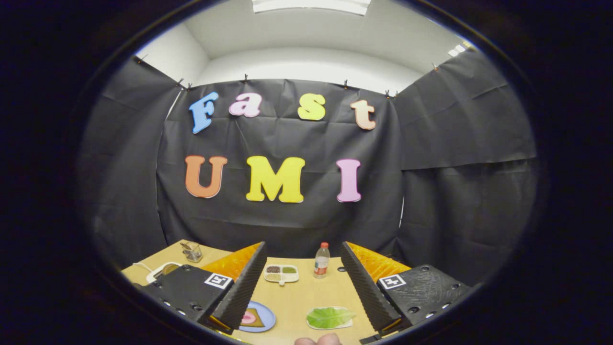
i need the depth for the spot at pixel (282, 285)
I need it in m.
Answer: That's 0.482 m.
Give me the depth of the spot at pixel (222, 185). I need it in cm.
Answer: The spot at pixel (222, 185) sits about 86.1 cm away.
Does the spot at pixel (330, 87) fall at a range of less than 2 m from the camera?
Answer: yes
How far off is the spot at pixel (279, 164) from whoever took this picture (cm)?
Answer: Somewhere near 92.1 cm.
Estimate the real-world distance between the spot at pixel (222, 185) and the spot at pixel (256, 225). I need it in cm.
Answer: They're about 36.5 cm apart.
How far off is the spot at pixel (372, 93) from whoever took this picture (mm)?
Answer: I'd estimate 1002 mm.
